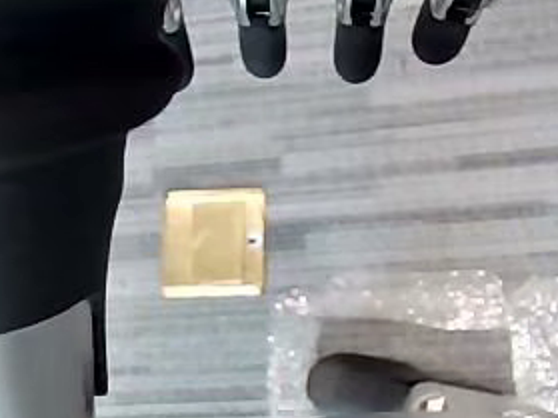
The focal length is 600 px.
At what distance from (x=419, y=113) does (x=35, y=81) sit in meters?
0.613

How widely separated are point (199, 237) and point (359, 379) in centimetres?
22.2

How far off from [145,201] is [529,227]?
1.329ft

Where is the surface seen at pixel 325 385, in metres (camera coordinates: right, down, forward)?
(0.046, 0.174, 0.596)

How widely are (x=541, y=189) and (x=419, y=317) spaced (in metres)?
0.175

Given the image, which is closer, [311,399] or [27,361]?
[27,361]

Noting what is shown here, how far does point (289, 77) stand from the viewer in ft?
2.194

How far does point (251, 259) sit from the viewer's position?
0.635 m

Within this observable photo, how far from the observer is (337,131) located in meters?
0.646

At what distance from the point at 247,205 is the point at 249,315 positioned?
116 millimetres

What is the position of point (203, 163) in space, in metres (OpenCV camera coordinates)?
(-0.084, -0.051, 0.669)

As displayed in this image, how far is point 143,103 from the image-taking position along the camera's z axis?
2.39 inches

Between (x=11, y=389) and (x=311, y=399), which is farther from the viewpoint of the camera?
(x=311, y=399)

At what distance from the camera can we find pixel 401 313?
1.986 ft

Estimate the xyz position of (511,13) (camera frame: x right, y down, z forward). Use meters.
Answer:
(0.244, -0.206, 0.635)

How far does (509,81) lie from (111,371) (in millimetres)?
517

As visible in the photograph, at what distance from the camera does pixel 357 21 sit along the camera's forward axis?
17.5cm

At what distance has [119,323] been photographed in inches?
25.85

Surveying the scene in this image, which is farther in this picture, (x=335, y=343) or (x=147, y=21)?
(x=335, y=343)

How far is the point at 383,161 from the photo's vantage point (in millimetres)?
632

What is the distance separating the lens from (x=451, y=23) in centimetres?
17.0
